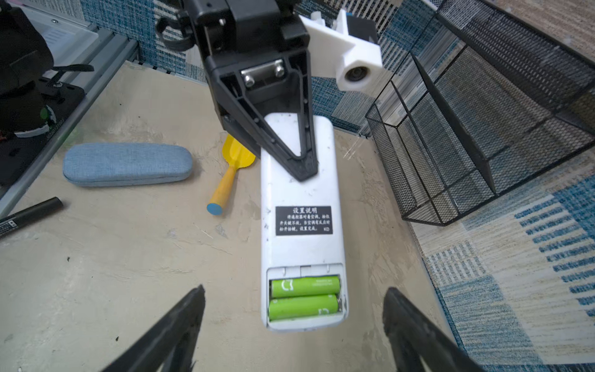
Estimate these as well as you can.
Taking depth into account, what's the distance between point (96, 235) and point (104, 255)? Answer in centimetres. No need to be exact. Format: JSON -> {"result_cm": 3}
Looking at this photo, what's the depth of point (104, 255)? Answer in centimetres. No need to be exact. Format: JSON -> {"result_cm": 27}
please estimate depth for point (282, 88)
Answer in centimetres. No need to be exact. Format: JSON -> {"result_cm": 14}
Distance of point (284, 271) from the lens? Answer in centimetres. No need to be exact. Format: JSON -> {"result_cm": 13}
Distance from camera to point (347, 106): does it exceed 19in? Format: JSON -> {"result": true}
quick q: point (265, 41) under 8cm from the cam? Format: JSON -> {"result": false}
